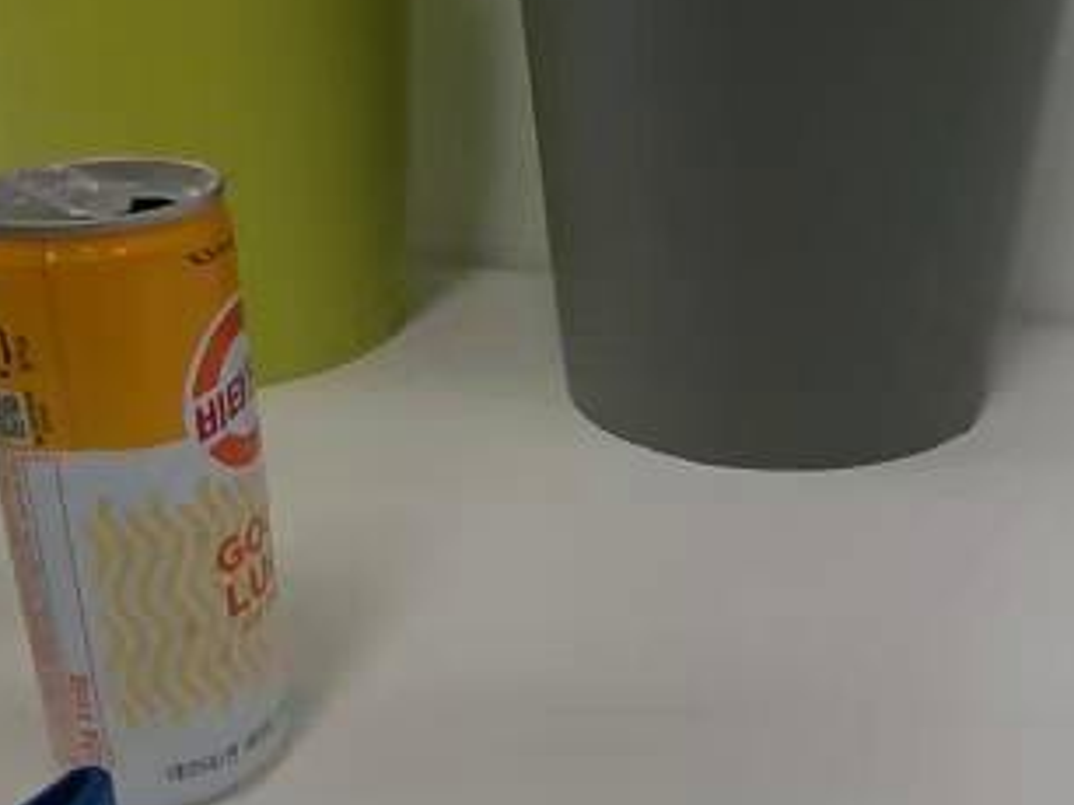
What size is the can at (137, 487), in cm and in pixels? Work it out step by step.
Physical size ≈ 13.9 cm
Opposite edges: (78, 163), (195, 803)
Size in pixels = √((195 − 78)² + (803 − 163)²) = 651 px
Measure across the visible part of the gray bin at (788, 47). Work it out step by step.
Physical size ≈ 16.3 cm
Opposite edges: (533, 84), (1040, 84)
Size in pixels = 1040 − 533 = 507 px
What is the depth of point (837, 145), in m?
0.408
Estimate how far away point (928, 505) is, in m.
0.434
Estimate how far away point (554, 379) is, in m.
0.529
